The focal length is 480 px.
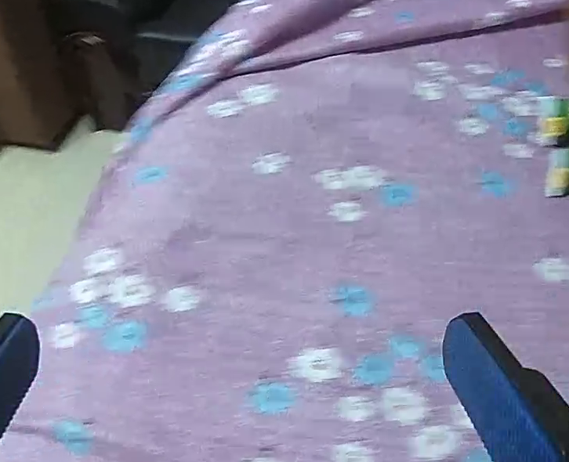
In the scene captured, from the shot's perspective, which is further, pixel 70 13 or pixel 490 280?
pixel 70 13

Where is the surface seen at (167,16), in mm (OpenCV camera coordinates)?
(-306, -566, 1159)

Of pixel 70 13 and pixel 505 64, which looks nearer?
pixel 505 64

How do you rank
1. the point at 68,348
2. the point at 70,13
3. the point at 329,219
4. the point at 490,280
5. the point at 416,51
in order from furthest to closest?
the point at 70,13, the point at 416,51, the point at 329,219, the point at 490,280, the point at 68,348

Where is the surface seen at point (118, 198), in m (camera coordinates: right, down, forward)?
(-0.123, -0.023, 0.342)

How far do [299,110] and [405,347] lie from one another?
0.22 metres

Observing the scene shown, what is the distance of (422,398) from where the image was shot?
258 mm

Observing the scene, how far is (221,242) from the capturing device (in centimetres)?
32.0

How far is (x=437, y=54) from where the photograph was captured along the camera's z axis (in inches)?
17.83

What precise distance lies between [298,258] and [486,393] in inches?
8.98

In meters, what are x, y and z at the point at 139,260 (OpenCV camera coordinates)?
(-0.096, 0.020, 0.309)

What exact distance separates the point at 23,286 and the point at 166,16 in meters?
0.83

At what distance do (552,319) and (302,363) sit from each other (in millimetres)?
169

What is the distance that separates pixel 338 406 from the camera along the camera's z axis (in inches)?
10.16

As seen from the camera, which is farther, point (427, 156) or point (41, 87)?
point (41, 87)

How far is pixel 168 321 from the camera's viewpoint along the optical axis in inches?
11.20

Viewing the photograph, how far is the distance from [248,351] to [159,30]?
1068 mm

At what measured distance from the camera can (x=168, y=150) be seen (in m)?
0.37

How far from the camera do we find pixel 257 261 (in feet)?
1.03

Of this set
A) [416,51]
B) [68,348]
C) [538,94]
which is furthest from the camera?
[416,51]

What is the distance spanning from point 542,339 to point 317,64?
1.009 ft

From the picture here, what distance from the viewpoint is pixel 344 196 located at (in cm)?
34.6

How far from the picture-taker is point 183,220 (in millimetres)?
329
